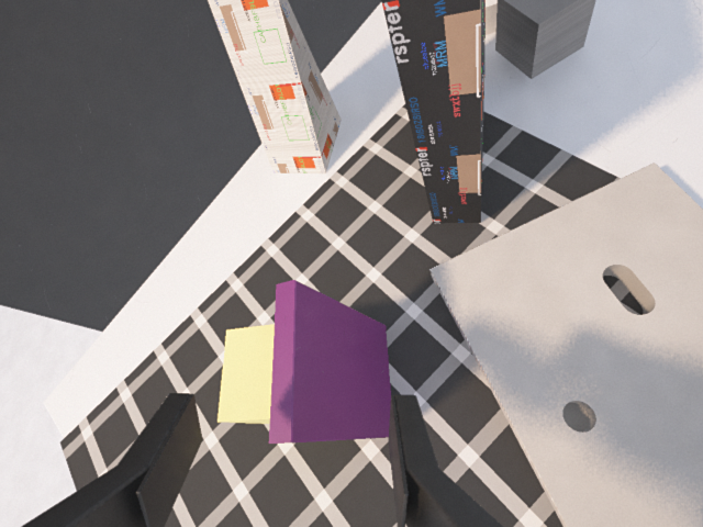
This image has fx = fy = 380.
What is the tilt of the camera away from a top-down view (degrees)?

29

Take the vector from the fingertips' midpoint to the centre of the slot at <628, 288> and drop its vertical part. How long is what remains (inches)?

6.0

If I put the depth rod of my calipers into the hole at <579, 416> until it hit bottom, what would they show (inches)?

0.5

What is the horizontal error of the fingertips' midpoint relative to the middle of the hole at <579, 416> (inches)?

4.1

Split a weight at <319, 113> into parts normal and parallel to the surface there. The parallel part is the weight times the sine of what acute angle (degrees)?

90

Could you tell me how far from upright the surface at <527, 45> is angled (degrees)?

0

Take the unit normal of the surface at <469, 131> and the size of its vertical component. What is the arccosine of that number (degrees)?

90

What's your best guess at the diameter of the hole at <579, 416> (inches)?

0.6

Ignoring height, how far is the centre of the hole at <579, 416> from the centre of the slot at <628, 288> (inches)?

2.8

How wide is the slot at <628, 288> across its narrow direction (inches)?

0.6

